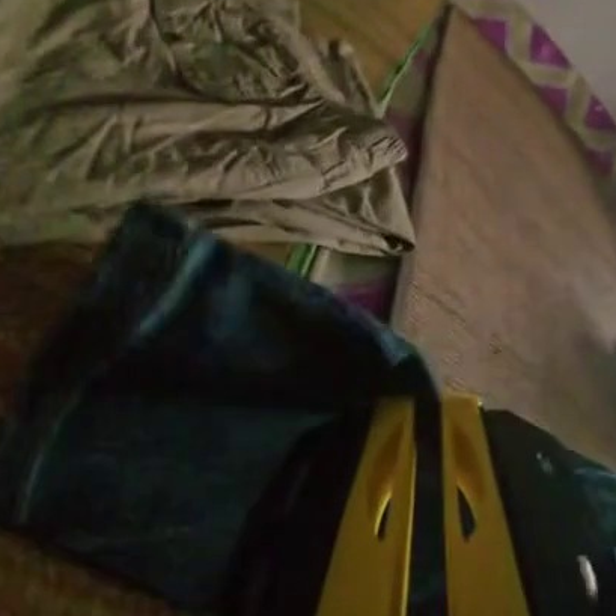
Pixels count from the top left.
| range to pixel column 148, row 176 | 13.2 inches |
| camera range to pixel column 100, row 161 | 12.5 inches |
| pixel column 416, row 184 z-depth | 25.2 inches |
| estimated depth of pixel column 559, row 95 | 64.4 inches |
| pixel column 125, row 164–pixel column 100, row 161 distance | 0.8 inches |
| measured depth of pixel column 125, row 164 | 13.0 inches |
